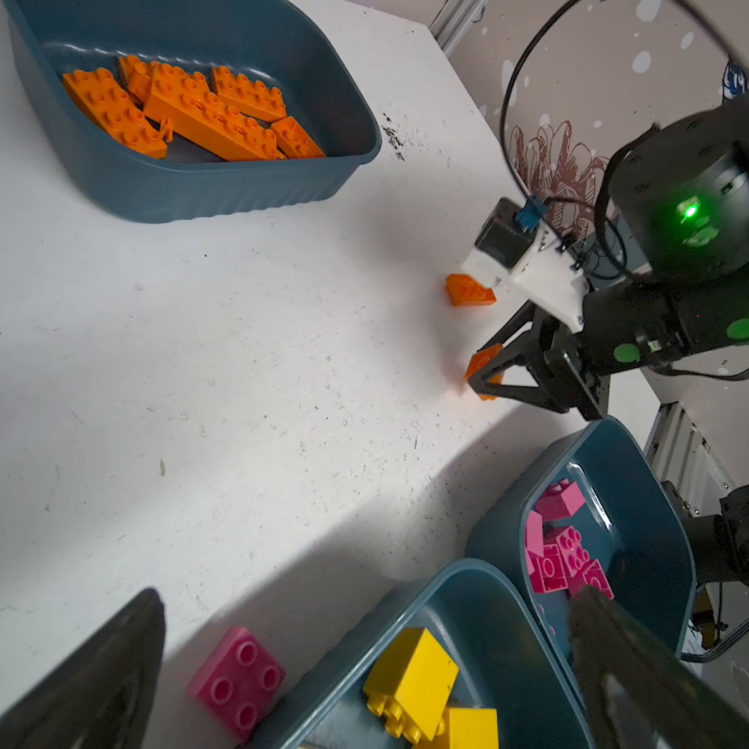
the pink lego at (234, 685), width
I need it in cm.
3.5 cm
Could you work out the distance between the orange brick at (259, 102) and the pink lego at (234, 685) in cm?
39.7 cm
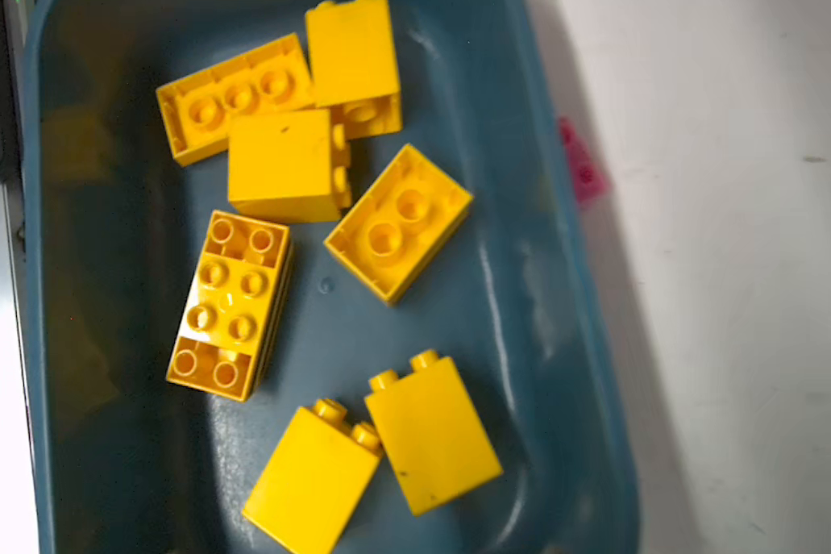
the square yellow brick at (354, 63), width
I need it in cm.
3.2 cm
